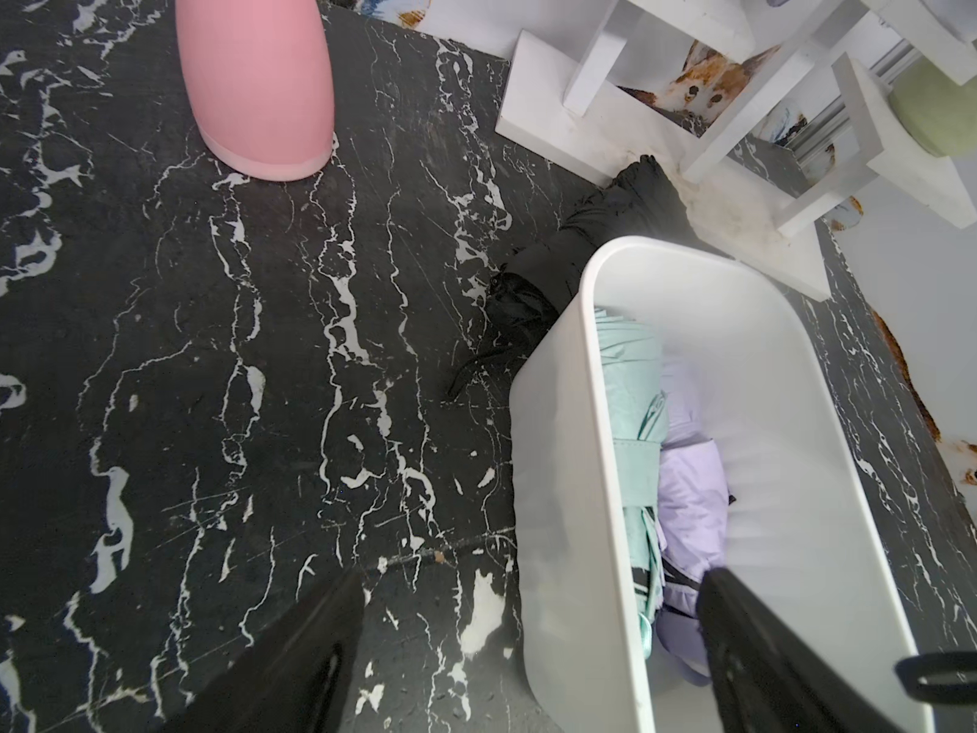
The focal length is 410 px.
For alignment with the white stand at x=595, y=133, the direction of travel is right.
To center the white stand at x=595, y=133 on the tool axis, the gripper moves 0.065 meters to the right and 0.090 meters up.
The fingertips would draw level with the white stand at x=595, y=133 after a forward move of 0.425 meters.
